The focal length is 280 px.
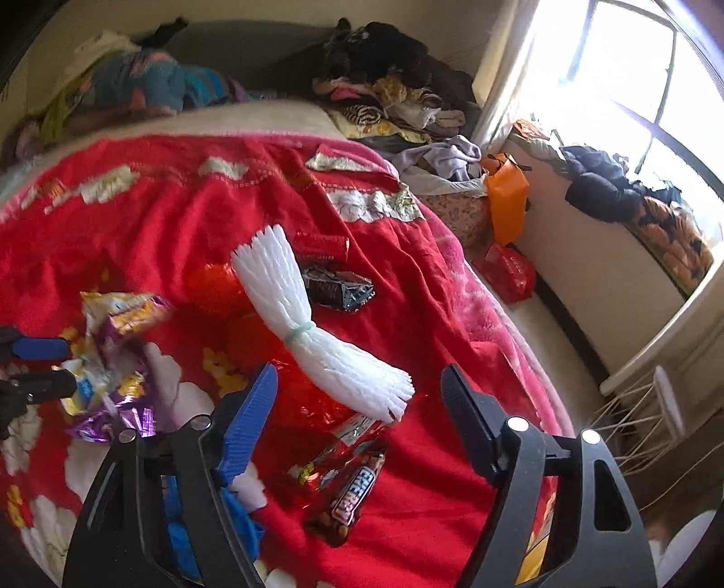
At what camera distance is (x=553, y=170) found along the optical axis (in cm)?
112.7

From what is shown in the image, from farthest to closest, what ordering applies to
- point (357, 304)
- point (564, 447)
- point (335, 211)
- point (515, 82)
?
point (515, 82) → point (335, 211) → point (357, 304) → point (564, 447)

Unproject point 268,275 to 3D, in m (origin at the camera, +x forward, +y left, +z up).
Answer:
(0.163, 0.056, 0.013)

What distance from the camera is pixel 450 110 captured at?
4.437ft

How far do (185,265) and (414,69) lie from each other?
1562 millimetres

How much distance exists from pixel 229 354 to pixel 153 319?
0.213 feet

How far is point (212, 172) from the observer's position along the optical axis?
36.3 cm

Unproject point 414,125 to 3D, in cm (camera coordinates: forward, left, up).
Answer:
(136.5, -31.5, 99.7)

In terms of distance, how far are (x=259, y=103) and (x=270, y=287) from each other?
150.9cm

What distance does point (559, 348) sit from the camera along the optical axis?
108.9 centimetres

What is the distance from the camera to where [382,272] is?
11.05 inches

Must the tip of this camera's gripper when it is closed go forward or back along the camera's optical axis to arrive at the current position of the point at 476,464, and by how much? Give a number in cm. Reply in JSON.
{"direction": "back", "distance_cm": 6.0}

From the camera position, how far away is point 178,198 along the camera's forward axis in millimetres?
298

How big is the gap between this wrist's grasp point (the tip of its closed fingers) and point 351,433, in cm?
5.6

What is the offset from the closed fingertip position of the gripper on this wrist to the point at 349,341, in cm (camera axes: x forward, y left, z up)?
(10.0, 1.0, 0.0)

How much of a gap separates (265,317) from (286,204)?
225 mm

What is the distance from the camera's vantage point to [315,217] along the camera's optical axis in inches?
13.03

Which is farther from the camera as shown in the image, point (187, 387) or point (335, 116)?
point (335, 116)

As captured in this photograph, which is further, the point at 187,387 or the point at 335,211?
the point at 335,211

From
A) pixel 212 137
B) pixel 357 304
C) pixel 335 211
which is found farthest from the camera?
pixel 212 137

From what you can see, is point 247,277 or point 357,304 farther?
point 357,304

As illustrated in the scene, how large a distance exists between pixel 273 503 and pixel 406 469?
3.68 inches

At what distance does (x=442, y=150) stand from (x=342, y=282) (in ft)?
4.17

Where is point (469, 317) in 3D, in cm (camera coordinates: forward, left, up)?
(29.4, -12.2, -2.3)

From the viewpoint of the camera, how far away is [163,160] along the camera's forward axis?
0.39m

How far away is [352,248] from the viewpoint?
0.28m

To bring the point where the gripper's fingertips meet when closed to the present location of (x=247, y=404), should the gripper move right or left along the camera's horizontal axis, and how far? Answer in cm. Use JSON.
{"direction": "left", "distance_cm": 3.8}
